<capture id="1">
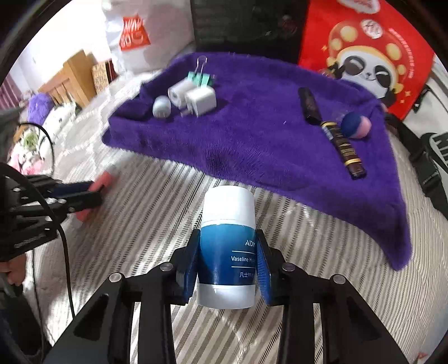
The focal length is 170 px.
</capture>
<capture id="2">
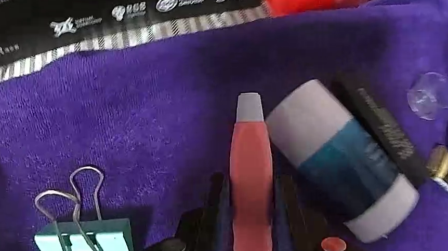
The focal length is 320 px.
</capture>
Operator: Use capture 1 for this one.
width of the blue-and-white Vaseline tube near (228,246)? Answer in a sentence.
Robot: The blue-and-white Vaseline tube near (228,246) is roughly 3.3 centimetres across.
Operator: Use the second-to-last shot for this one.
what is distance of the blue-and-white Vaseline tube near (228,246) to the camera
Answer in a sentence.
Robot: The blue-and-white Vaseline tube near (228,246) is at a depth of 9.0 centimetres.
